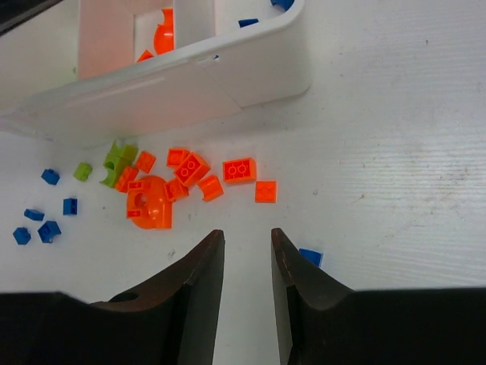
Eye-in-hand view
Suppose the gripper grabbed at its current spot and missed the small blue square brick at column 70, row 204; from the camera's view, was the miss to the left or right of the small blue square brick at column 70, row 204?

Right.

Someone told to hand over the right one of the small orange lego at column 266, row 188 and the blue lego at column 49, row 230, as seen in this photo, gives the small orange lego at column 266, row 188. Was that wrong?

No.

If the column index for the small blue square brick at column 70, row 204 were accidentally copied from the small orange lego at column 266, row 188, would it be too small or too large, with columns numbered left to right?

Too large.

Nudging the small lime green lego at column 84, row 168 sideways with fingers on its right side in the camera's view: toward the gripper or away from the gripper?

Away from the gripper.

